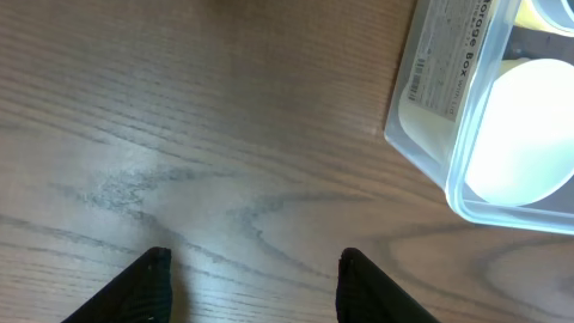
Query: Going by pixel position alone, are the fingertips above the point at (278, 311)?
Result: Yes.
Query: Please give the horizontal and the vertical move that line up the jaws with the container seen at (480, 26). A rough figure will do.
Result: Right: 11 centimeters and up: 4 centimeters.
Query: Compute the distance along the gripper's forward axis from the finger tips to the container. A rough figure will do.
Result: 12 centimeters.
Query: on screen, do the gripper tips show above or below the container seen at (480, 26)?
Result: Below.
